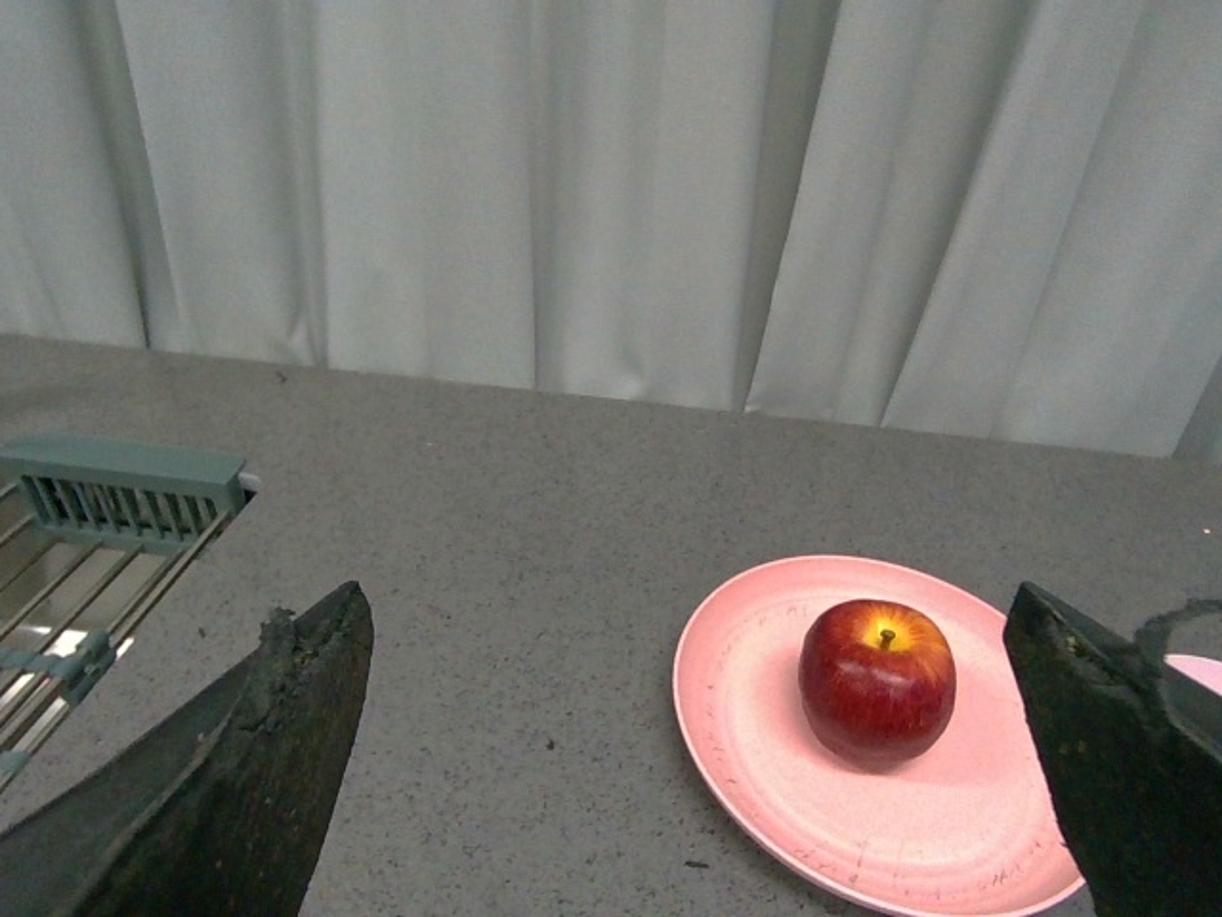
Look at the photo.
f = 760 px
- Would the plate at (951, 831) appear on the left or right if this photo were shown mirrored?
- left
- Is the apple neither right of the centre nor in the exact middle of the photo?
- no
